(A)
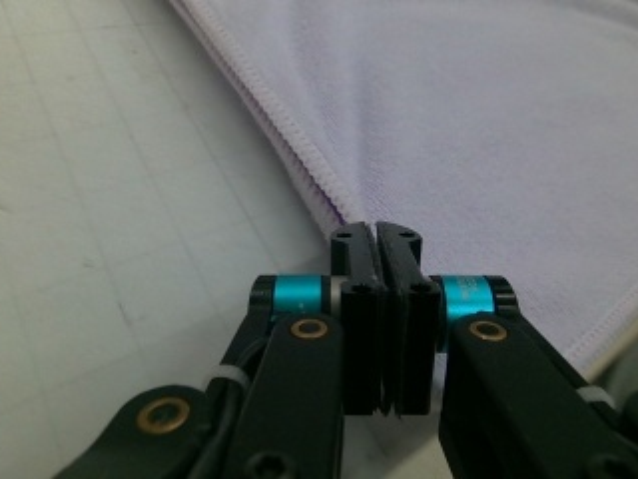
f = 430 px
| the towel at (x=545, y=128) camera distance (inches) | 8 |
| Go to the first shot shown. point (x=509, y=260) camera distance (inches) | 6 |
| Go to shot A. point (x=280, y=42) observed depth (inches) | 7 |
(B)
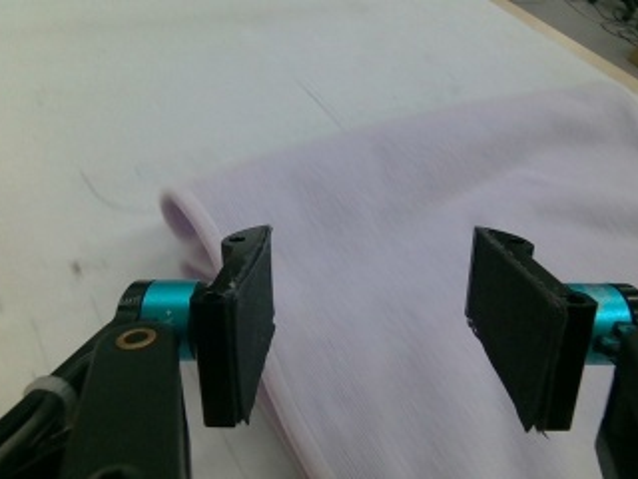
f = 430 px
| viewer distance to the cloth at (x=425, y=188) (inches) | 10 |
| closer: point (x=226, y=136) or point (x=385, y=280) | point (x=385, y=280) |
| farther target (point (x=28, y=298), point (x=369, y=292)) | point (x=369, y=292) |
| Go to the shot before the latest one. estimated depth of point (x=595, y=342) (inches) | 5 |
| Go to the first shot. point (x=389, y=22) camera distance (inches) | 8 |
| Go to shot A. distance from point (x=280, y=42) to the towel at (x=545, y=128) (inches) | 5 |
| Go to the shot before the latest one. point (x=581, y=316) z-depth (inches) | 5 |
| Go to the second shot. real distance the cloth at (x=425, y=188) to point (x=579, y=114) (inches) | 7 |
